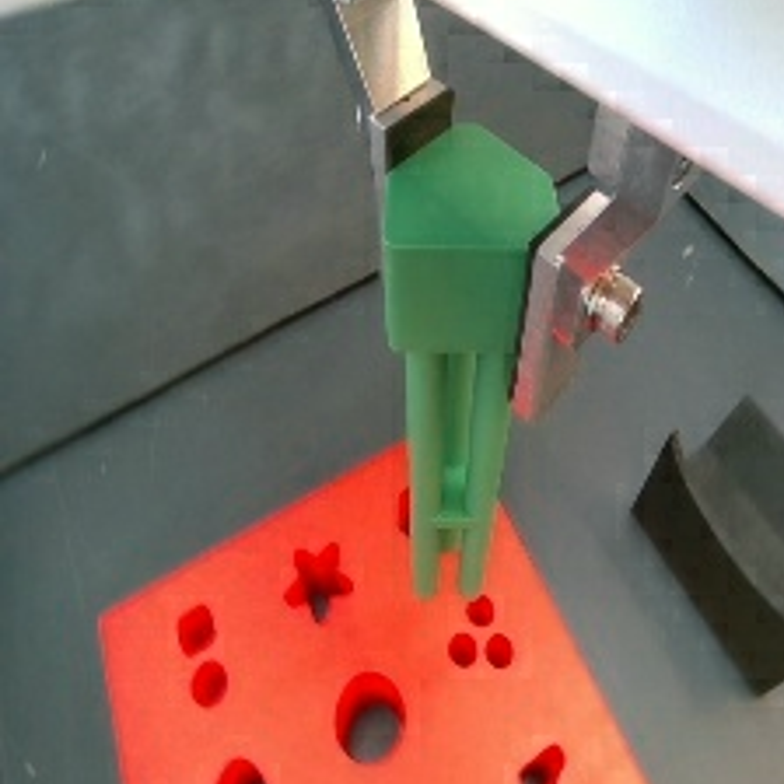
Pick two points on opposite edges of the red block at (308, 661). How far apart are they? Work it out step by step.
Real size: about 25.5 cm
Edge pixels: (106, 661), (579, 661)
Size in pixels = 579 - 106 = 473 px
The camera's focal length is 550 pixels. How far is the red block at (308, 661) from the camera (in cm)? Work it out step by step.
Distance from the camera = focal length * real size / size in pixels = 550 * 25.5 / 473 = 29.7 cm
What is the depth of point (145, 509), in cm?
38.6
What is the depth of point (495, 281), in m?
0.133
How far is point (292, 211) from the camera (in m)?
0.446
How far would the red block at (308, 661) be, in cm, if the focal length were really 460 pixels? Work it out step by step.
Distance from the camera = focal length * real size / size in pixels = 460 * 25.5 / 473 = 24.8 cm
